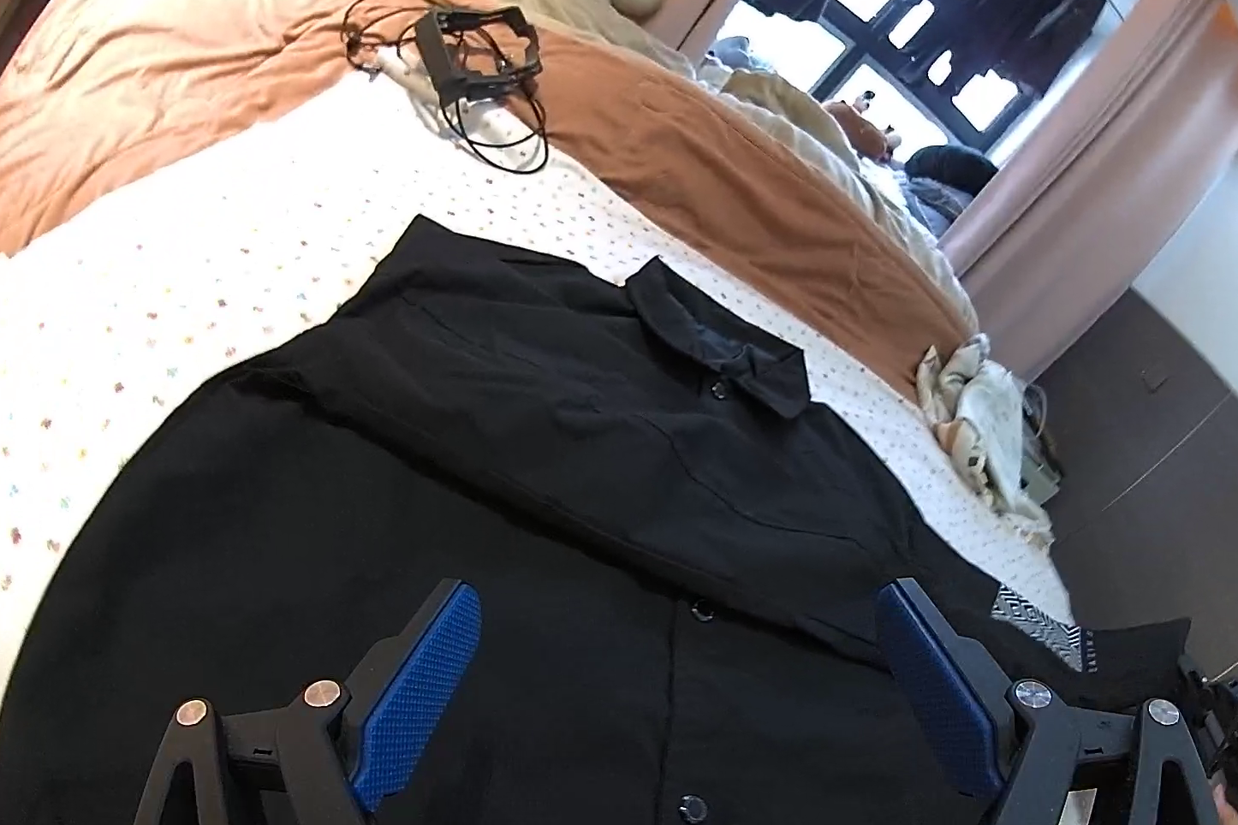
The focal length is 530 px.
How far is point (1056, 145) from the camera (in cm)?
104.8
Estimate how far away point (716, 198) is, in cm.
60.4
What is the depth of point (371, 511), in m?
0.18
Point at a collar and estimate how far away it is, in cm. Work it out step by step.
Pixel: (677, 312)
Endpoints: (628, 279), (809, 396)
Apparent size = √((809 − 628)² + (396 − 279)²) = 216 px
True size ≈ 18.5 cm
Depth = focal length × true size ÷ apparent size = 530 × 18.5 ÷ 216 = 45.4 cm
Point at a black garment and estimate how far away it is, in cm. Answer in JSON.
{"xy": [677, 541], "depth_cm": 25.4}
